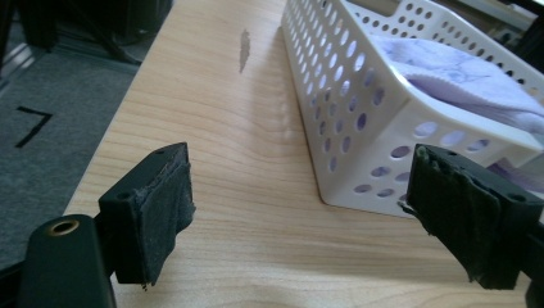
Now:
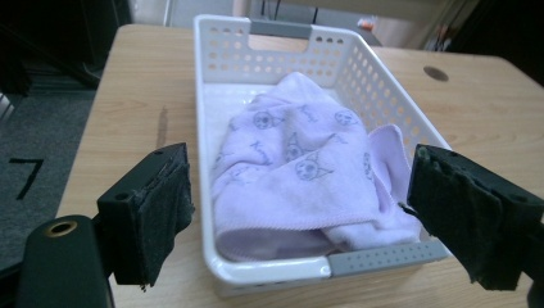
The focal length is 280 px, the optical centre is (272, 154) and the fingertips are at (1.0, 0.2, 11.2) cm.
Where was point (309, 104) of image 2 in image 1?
[421, 41]
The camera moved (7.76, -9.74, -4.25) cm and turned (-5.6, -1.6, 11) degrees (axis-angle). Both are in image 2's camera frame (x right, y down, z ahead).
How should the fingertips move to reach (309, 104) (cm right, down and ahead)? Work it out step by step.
Match in image 1: (421, 41)
Lens distortion: small
Without the rotation = (421, 41) rotated by (5.6, 1.6, -11) degrees = (410, -24)
Parallax in y = -24 - 104 = -128 px
Pixels from centre = -24 - 154 = -178 px
Depth = (focal length · move down - pixels from centre · move ahead) / parallax = (280 · (-9.74) - (-178) · (-4.25)) / (-128) = (-2727.2 - 756.5) / (-128) = -3483.7 / (-128) = 27.2 cm
Right of the camera = (x - centre x) · depth / focal length = (309 - 272) · 27.2 / 280 = 3.6 cm
Down from the camera = (y - centre y) · depth / focal length = (104 - 154) · 27.2 / 280 = -4.9 cm
From the fingertips = (right, down, depth) - fingertips = (3.6, -4.9, 27.2) - (1.0, 0.2, 11.2) = (2.6, -5.1, 16.0) cm
Would closing now pinch that exact spot? no
